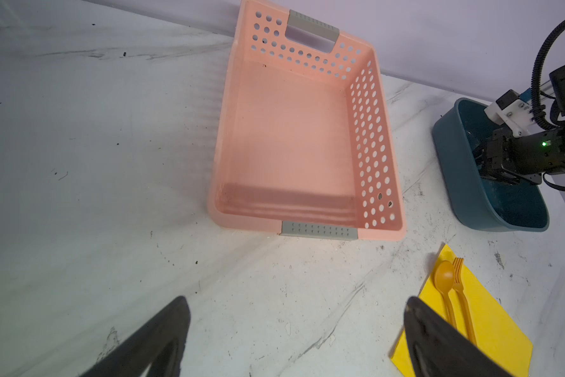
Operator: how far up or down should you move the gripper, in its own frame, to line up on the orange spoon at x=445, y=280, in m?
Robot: Down: 0.174 metres.
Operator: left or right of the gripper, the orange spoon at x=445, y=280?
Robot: Right.
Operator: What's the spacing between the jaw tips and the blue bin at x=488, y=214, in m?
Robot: 0.387 metres.
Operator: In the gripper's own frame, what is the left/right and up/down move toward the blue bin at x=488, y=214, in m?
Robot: Right: 0.303 metres, then down: 0.100 metres.
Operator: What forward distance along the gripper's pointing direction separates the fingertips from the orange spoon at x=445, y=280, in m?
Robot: 0.165 metres.
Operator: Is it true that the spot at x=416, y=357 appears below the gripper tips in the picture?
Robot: Yes.
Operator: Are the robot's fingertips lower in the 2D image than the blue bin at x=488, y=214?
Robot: Yes.
